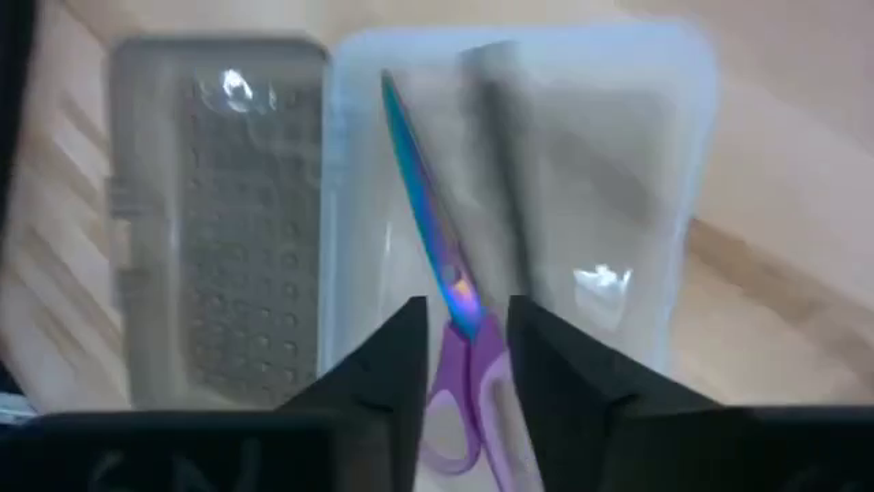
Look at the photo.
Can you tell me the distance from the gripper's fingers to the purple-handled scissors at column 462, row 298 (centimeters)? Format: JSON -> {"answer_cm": 7.7}
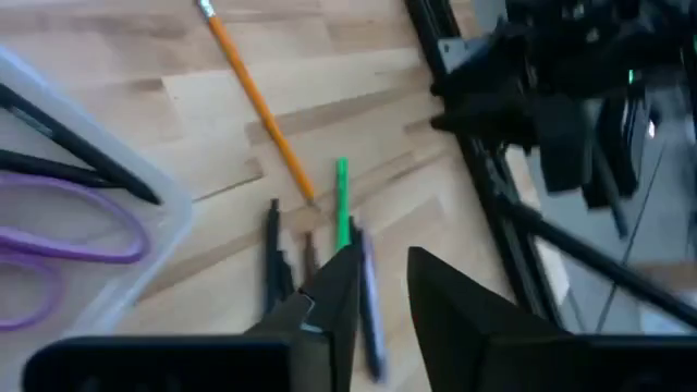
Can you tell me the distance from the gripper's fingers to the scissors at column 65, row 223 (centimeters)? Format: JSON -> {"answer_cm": 16.9}
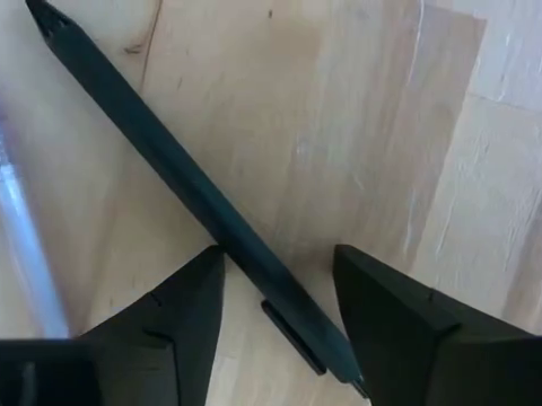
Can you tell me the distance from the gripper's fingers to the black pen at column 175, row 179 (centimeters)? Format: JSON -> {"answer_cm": 4.2}
